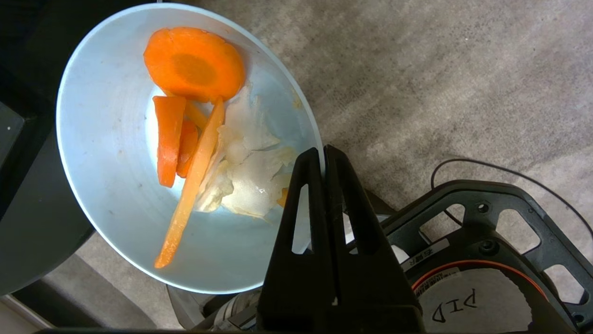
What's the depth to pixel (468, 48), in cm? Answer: 62.6
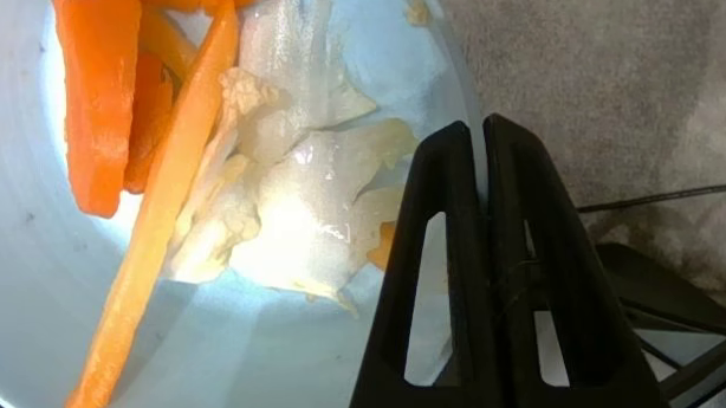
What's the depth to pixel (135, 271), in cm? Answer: 14.1
